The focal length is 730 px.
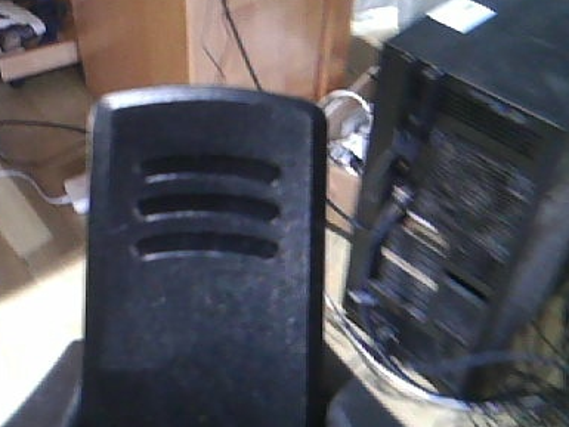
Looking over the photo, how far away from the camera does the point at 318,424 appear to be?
0.286ft

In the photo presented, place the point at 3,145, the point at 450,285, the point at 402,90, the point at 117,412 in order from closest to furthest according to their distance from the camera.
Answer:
1. the point at 117,412
2. the point at 402,90
3. the point at 450,285
4. the point at 3,145

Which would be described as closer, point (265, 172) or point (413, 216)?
point (265, 172)

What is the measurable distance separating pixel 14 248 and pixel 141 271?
4.388 ft

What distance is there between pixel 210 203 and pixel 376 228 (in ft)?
3.242

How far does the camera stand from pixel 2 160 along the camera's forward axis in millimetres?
1509

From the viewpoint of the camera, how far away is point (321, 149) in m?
0.102

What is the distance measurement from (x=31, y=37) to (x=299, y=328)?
1.735m

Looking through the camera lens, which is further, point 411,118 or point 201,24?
point 201,24

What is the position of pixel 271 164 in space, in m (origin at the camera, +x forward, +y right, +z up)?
(0.101, -0.002, 0.007)

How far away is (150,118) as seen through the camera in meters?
0.098

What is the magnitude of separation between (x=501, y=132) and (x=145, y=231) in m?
0.794

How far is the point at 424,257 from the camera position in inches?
41.19

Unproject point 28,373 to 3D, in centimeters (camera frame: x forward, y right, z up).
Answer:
(115.5, -41.8, -26.3)

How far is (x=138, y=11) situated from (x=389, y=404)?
31.04 inches

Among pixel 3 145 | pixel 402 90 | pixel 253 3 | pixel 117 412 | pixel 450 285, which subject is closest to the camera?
pixel 117 412

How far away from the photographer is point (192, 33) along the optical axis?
116.3 centimetres

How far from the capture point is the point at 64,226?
1.383 meters

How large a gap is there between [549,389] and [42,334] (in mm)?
815

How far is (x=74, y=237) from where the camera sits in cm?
136.6

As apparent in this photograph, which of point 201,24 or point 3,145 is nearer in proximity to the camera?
point 201,24

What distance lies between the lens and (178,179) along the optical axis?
0.099 m

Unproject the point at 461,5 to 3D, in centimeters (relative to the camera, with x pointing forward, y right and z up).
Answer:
(94.6, 22.0, 26.2)
